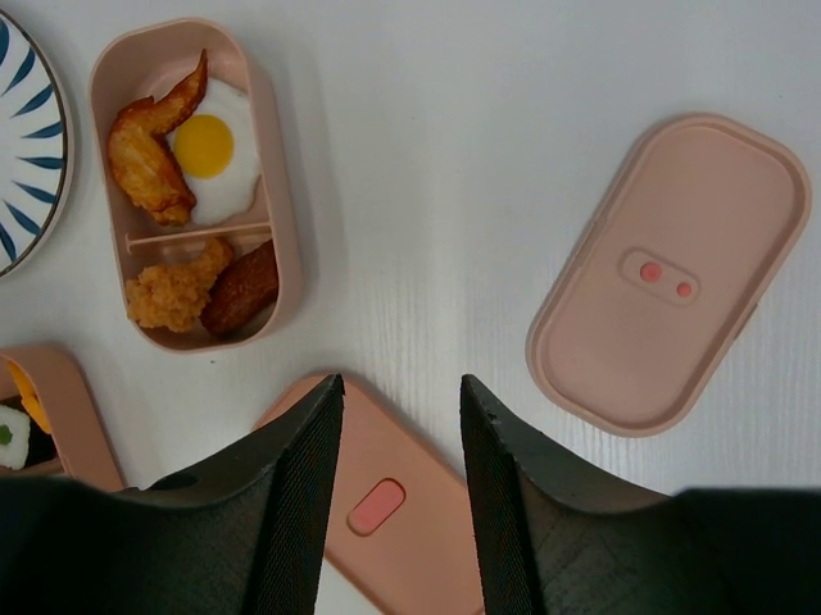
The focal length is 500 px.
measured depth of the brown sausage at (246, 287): 306 millimeters
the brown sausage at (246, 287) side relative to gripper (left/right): left
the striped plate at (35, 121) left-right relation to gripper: left
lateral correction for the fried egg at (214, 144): left
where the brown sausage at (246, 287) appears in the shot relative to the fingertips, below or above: above
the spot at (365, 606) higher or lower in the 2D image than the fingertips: lower
